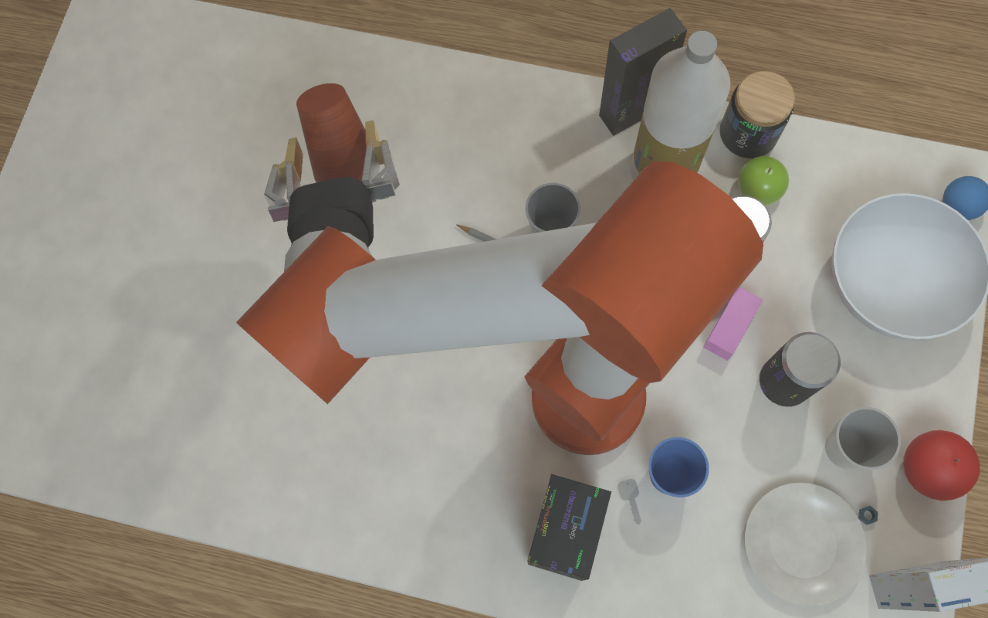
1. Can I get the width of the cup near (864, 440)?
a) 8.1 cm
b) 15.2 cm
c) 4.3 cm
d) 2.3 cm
a
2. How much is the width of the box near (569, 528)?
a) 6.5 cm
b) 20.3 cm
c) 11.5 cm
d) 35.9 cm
a
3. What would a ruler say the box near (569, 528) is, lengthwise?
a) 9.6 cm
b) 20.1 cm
a
